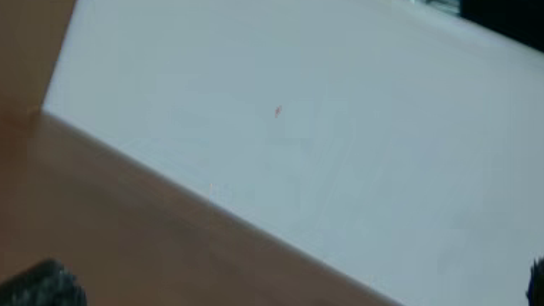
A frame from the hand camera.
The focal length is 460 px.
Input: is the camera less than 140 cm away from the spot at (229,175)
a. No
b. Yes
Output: b. Yes
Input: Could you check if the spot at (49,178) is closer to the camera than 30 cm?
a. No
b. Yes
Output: a. No
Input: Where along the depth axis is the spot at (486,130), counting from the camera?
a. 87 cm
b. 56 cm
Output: b. 56 cm
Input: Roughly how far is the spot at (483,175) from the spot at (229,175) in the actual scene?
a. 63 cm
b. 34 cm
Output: b. 34 cm
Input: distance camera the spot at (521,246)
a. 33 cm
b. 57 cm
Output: b. 57 cm
